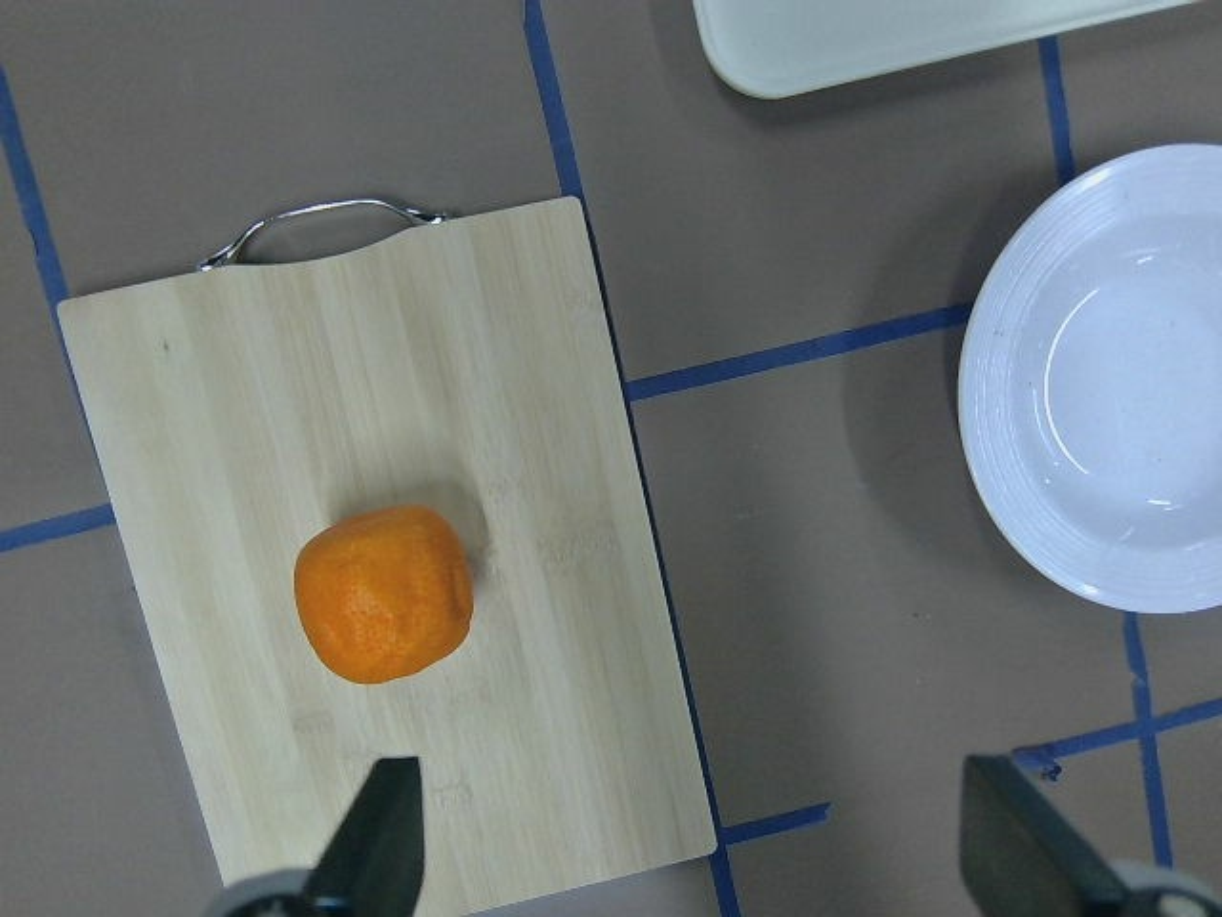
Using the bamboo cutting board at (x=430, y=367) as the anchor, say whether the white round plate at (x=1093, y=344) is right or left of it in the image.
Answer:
right
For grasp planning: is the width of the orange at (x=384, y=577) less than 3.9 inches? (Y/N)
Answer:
Y
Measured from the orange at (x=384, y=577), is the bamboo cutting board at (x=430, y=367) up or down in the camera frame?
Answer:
up
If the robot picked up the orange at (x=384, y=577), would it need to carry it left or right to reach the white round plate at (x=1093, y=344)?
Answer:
right
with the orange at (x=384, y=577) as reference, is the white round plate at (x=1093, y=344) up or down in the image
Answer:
up
